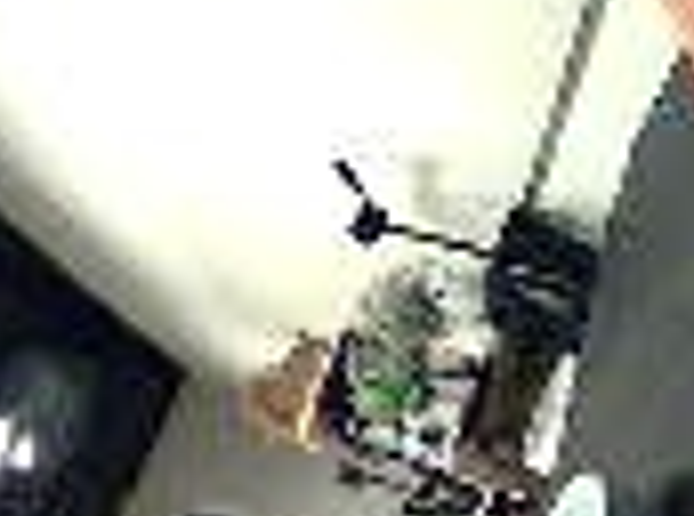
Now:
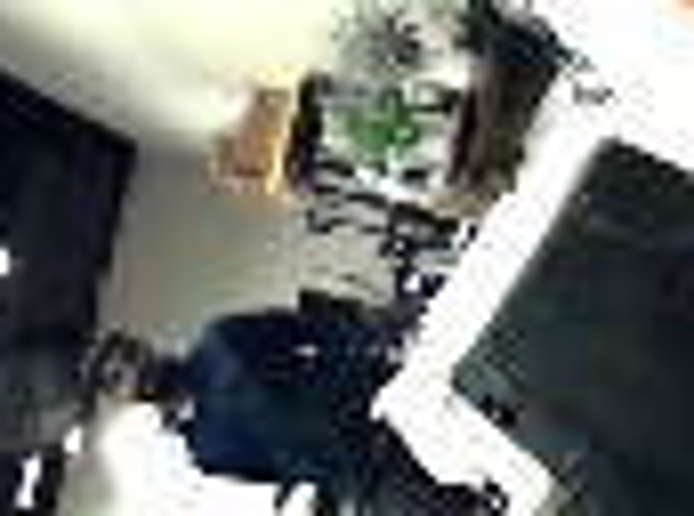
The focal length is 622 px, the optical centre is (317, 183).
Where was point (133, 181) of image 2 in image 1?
[174, 407]
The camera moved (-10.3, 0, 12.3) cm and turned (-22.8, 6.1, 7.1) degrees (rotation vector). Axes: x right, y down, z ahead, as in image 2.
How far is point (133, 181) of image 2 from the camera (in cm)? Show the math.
Same point in image 1: (174, 407)
Lens distortion: too large to triangulate
Estimated depth ≈ 631.1 cm
